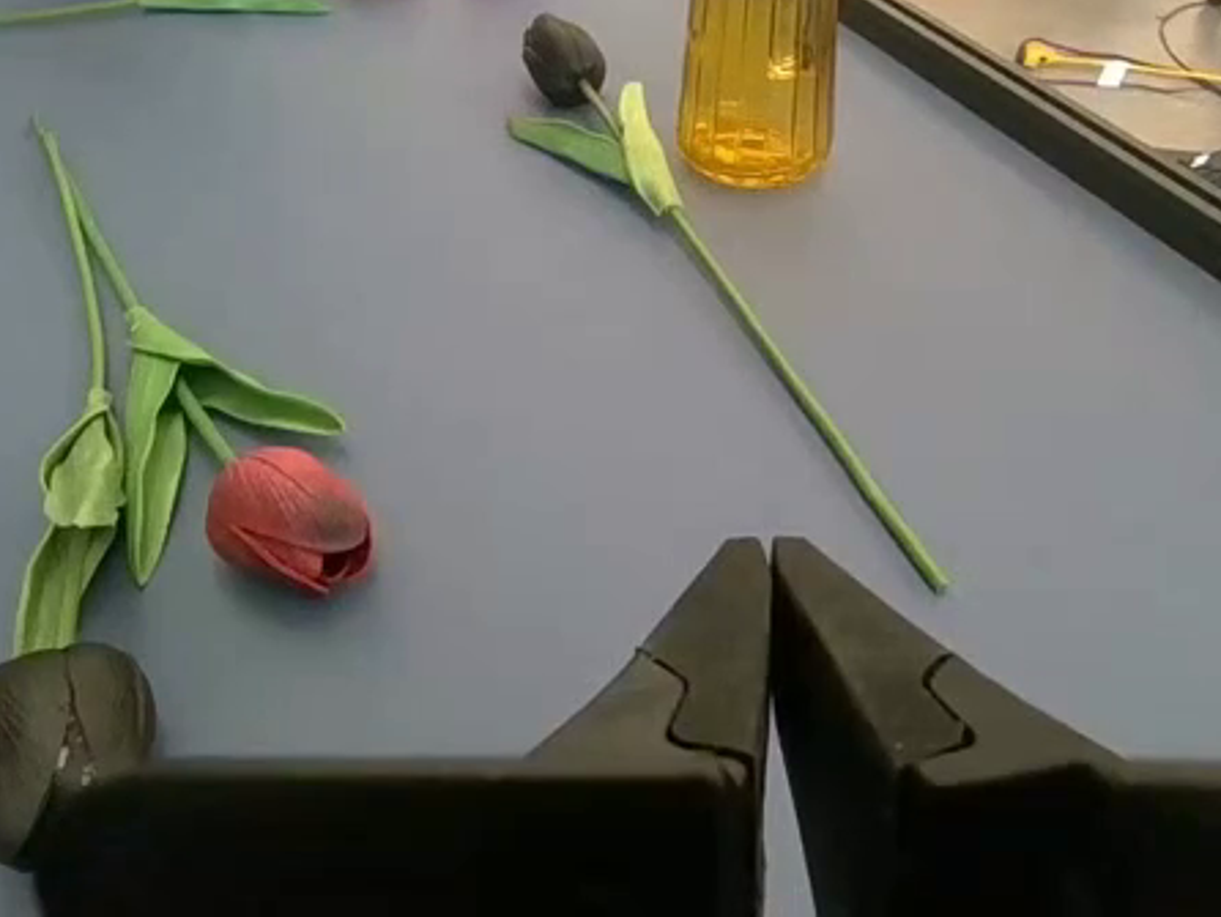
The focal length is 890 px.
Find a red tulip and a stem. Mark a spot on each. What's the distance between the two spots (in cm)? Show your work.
Red tulip: pixel (286, 518), depth ≈ 22.4 cm
Stem: pixel (847, 455), depth ≈ 26.8 cm
Gap across the image ≈ 15.1 cm
Depth gap = 26.8 - 22.4 = 4.4 cm
Distance = √(gap across the image² + depth gap²) = √(15.1² + 4.4²) = 15.7 cm
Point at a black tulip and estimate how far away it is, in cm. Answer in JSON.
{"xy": [56, 715], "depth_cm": 18.5}
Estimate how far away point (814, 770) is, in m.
0.080
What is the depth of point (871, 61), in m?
0.456
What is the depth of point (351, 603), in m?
0.233
